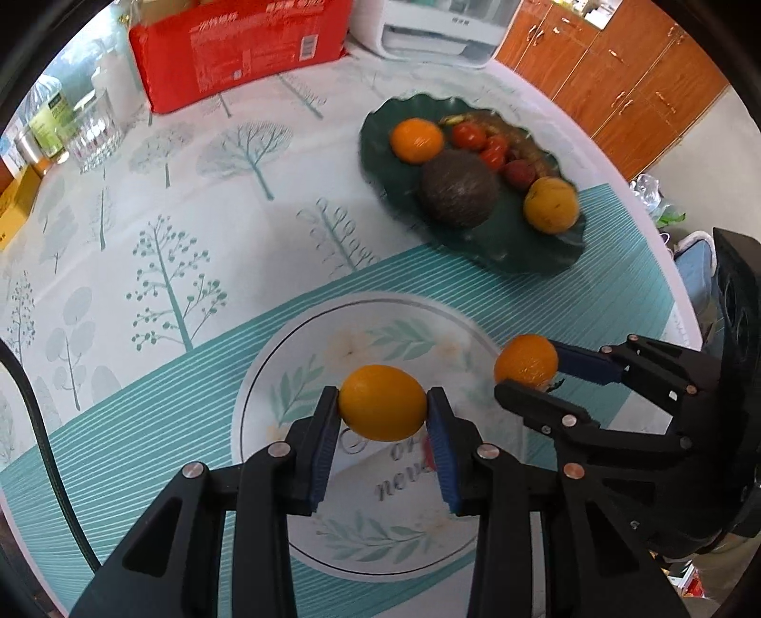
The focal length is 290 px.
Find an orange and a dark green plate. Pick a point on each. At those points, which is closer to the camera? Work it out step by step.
Orange: pixel (381, 402), depth ≈ 10.7 cm
Dark green plate: pixel (503, 243), depth ≈ 22.7 cm
Compare the depths: 10.7 < 22.7
Closer: orange
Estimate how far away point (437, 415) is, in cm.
10.2
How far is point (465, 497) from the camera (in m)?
0.07
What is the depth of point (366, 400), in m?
0.11
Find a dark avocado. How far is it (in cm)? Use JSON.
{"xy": [458, 187], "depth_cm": 17.6}
